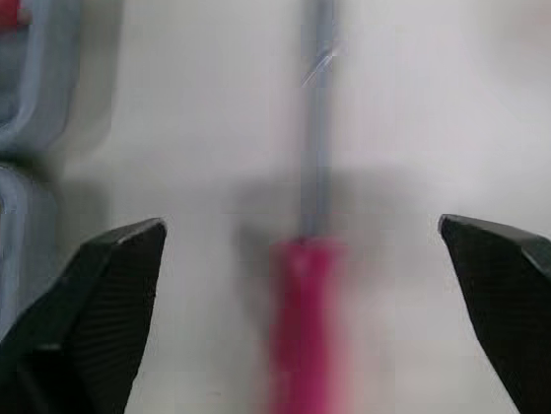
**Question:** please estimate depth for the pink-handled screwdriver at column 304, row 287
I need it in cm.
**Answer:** 12 cm

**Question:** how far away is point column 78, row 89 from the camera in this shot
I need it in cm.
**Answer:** 14 cm

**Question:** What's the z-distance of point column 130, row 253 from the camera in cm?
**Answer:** 8 cm

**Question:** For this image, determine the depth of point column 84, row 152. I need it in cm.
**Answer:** 14 cm

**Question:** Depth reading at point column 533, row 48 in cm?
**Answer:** 12 cm

